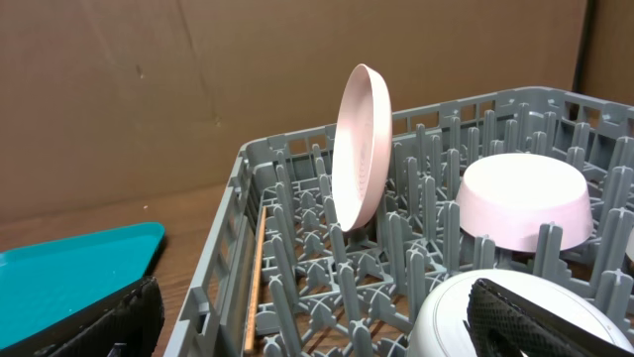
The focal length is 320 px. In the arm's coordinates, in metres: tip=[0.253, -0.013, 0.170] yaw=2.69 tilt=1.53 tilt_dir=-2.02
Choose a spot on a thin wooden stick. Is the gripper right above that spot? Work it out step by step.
Thin wooden stick: pixel (256, 273)
Where the gripper would land: below the image
Offset right in the image ~ -0.092 m
Offset up in the image ~ 0.195 m
Image right, in the arm's axes = (cos(yaw), sin(yaw)) = (cos(2.69), sin(2.69)) = (-0.900, 0.436)
Image up, in the arm's axes = (-sin(yaw), cos(yaw)) = (-0.436, -0.900)
Move = offset right * image right + offset up * image up = -0.092 * (-0.900, 0.436) + 0.195 * (-0.436, -0.900) = (-0.002, -0.216) m
Goal = tip + move = (0.253, -0.013) + (-0.002, -0.216) = (0.251, -0.229) m
Length of the move = sqrt((-0.002)**2 + (-0.216)**2) = 0.216 m
Lined up (within 0.02 m)? 0.216 >= 0.02, so no
